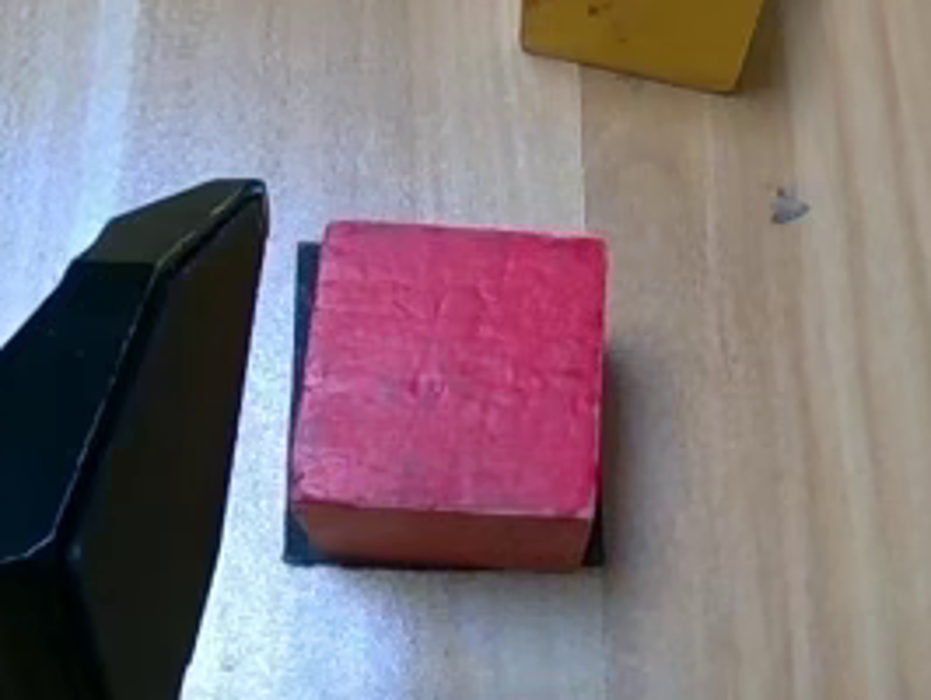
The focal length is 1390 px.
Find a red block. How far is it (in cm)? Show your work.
Position in the image: (446, 421)
Opposite edges: (440, 561), (455, 229)
Span in the image = √((455 - 440)² + (561 - 229)²) = 332 px
Actual span ≈ 4.7 cm
Depth = focal length · actual span / span in the image = 1390 · 4.7 / 332 = 19.7 cm
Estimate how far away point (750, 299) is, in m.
0.227
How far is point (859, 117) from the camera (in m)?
0.243
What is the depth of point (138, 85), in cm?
24.0
